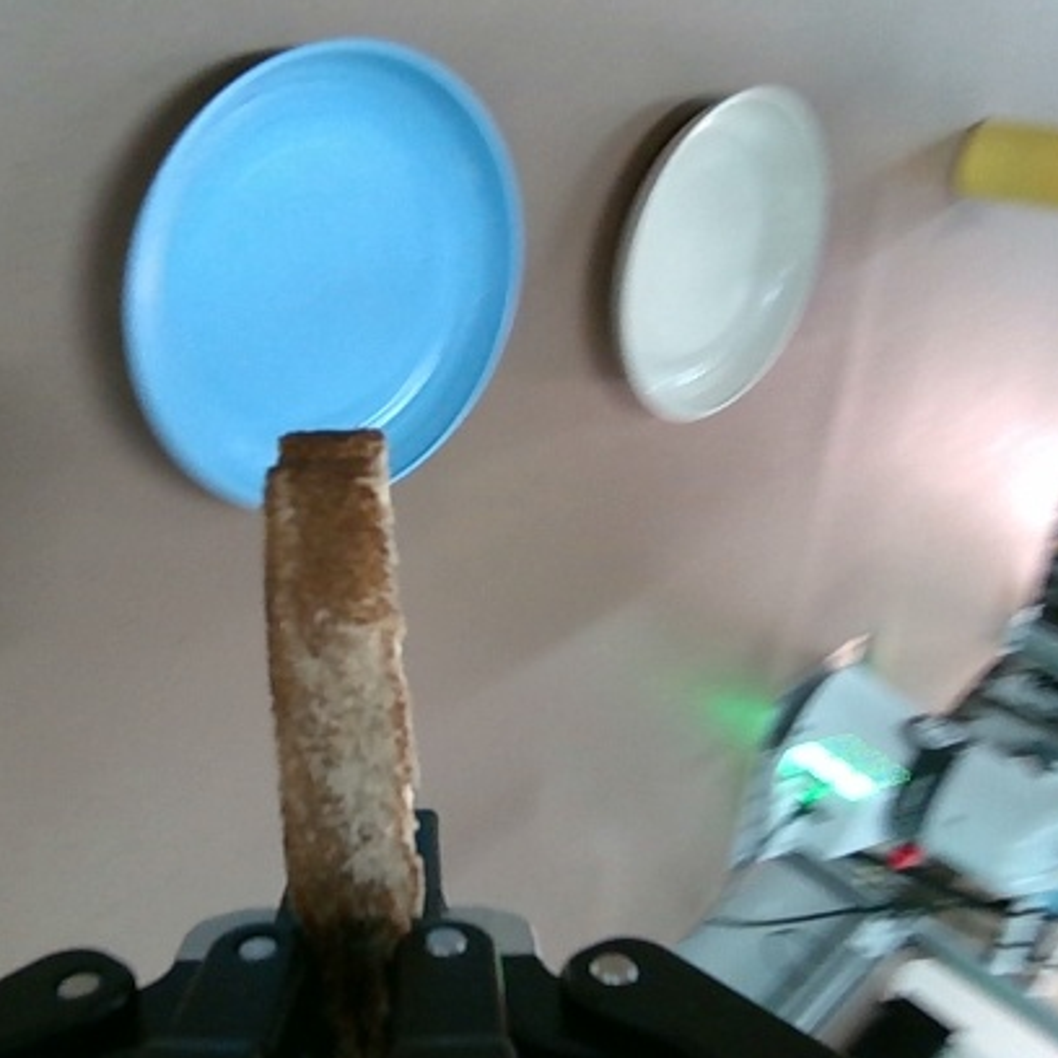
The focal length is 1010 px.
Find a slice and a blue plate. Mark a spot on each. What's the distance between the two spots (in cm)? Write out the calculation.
Slice: pixel (343, 714), depth ≈ 12.4 cm
Blue plate: pixel (320, 265), depth ≈ 42.8 cm
Offset in the image plane ≈ 12.9 cm
Depth offset = 42.8 - 12.4 = 30.4 cm
Distance = sqrt(offset in the image plane^2 + depth offset^2) = sqrt(12.9^2 + 30.4^2) = 33.0 cm
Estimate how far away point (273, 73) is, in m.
0.372
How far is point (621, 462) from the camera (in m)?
0.657
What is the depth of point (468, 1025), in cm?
9.6
